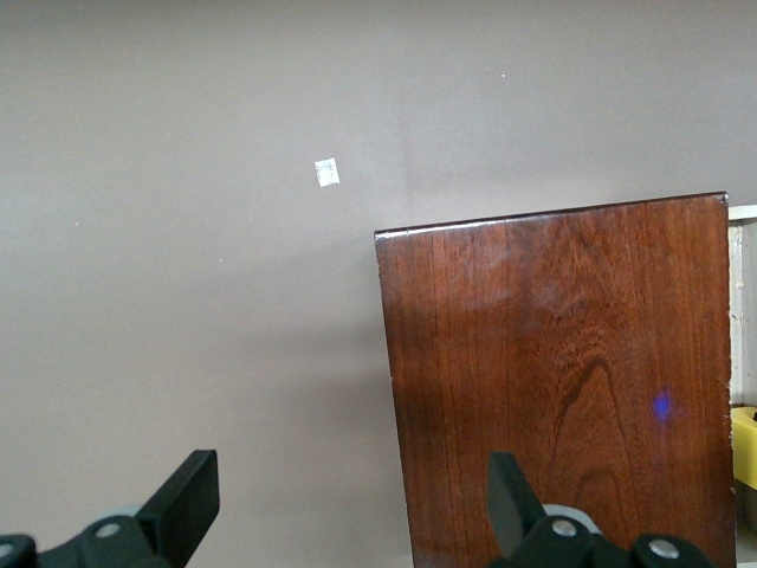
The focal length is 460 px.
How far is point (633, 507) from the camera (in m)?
0.357
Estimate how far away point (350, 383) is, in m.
0.568
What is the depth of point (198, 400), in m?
0.578
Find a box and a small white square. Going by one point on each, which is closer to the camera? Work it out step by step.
Box: pixel (556, 355), depth ≈ 34.3 cm
Small white square: pixel (329, 173), depth ≈ 53.7 cm
Compare the depths: 34.3 < 53.7
Closer to the camera: box
